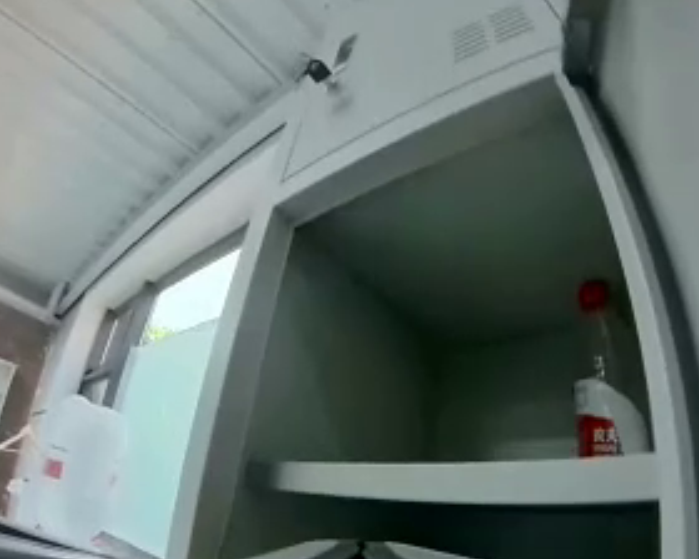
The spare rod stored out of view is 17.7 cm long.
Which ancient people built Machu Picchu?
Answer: Machu Picchu was built by the Inca.
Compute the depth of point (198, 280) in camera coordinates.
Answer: ~8 ft
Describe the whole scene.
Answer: A tilted, low view looks up at a pale grey metal locker with an open compartment, where a clear bottle with a red cap and a red and white label stands on the right. Above the compartment is a closed vented door with a black padlock. To the left are a window and a translucent white plastic container, beneath a light ribbed ceiling.
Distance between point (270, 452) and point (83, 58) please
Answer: ~8 ft
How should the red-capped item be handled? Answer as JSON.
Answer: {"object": "bottle with red cap", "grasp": "around the body, from the front", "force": "gentle", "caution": "keep upright and avoid hitting the compartment's side wall"}
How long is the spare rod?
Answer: The spare rod is 17.7 cm long.
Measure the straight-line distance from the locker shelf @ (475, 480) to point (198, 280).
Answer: ~8 ft
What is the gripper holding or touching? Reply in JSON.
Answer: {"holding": null, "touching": null}
